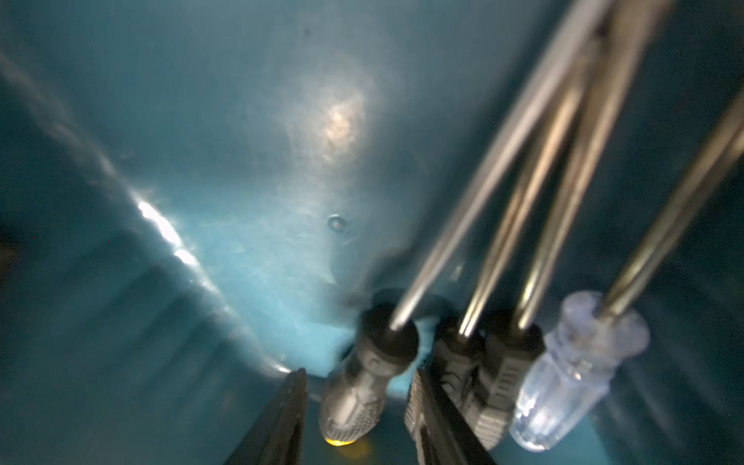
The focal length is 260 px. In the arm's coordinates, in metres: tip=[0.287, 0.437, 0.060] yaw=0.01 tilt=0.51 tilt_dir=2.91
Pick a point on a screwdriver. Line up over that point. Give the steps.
Screwdriver: at (362, 386)
Spot straight below the gripper: (363, 384)
Error right in the image ≈ -0.001 m
Error up in the image ≈ -0.001 m
Image right, in the arm's axes = (cos(yaw), sin(yaw)) = (cos(0.01), sin(0.01)) = (1.000, 0.010)
Image up, in the arm's axes = (-sin(yaw), cos(yaw)) = (-0.010, 1.000)
Move = error right * image right + error up * image up = -0.001 * (1.000, 0.010) + (-0.001) * (-0.010, 1.000) = (-0.001, -0.001) m
Target = tip + move = (0.287, 0.437) + (-0.001, -0.001) = (0.286, 0.436) m
Length of the move = sqrt((-0.001)^2 + (-0.001)^2) = 0.001 m
Already lined up (within 0.02 m)? 0.001 < 0.02, so yes
